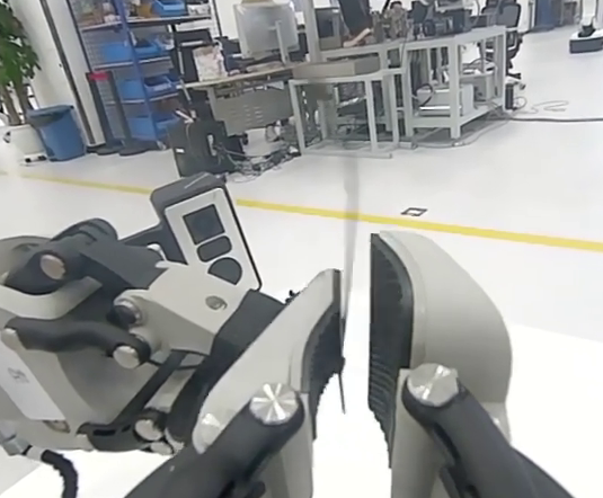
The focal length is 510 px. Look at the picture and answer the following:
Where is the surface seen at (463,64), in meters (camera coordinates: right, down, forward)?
(1.379, -1.531, 4.135)

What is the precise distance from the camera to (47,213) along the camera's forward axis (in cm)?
372.8

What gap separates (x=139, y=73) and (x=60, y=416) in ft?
16.88

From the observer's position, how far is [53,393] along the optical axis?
169 millimetres

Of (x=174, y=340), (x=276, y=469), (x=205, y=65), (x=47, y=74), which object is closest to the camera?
(x=276, y=469)

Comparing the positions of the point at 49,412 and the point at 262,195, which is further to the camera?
the point at 262,195

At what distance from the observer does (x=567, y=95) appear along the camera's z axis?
15.166ft

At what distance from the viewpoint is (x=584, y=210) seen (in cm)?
246.1

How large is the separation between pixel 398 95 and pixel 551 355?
398.2 centimetres

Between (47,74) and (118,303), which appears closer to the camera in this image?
(118,303)

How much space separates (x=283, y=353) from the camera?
0.320 feet

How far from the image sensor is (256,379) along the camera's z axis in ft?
0.30

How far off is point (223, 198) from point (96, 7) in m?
5.15

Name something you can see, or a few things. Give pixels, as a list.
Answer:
- zip tie [351,222]

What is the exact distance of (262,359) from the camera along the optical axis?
0.10 m

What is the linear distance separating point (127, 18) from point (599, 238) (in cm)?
433.2

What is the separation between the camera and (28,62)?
4.93 metres

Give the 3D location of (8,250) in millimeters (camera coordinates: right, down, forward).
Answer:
(-99, 1, 184)
